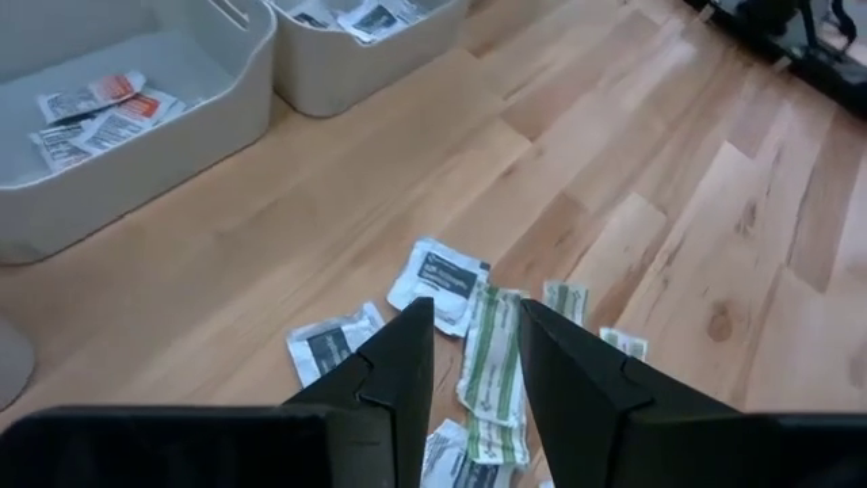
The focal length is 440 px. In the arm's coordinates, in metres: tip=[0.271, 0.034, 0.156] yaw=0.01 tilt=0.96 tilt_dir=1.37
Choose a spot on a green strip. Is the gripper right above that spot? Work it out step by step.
Green strip: at (485, 332)
Spot straight below the gripper: (372, 435)
Offset right in the image ≈ 0.062 m
Offset up in the image ≈ 0.059 m
Image right, in the arm's axes = (cos(yaw), sin(yaw)) = (cos(0.01), sin(0.01)) = (1.000, 0.010)
Image up, in the arm's axes = (-sin(yaw), cos(yaw)) = (-0.010, 1.000)
Move = offset right · image right + offset up · image up = 0.062 · (1.000, 0.010) + 0.059 · (-0.010, 1.000) = (0.061, 0.060) m
Target = tip + move = (0.271, 0.034) + (0.061, 0.060) = (0.332, 0.094) m
Length of the move = √(0.061² + 0.060²) = 0.086 m
Lined up (within 0.02 m)? 0.086 ≥ 0.02, so no
